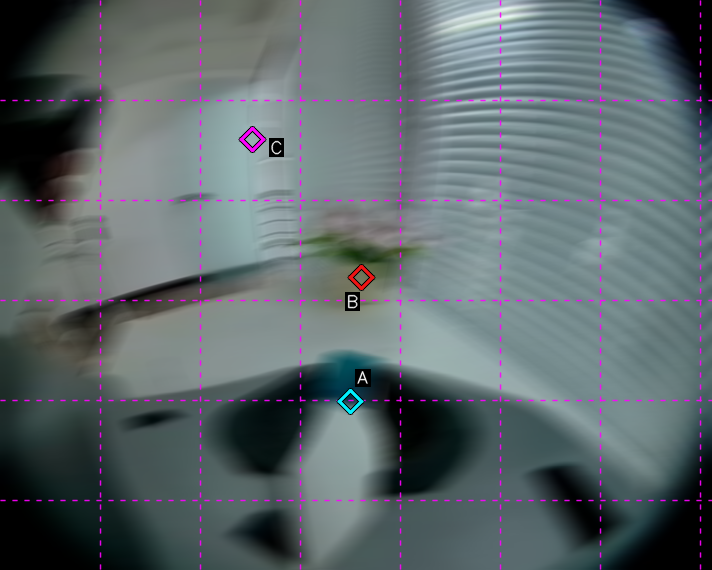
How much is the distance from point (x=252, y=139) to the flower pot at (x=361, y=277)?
About 2205 mm
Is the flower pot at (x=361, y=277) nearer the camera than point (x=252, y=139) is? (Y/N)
Y
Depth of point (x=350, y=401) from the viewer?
About 89 mm
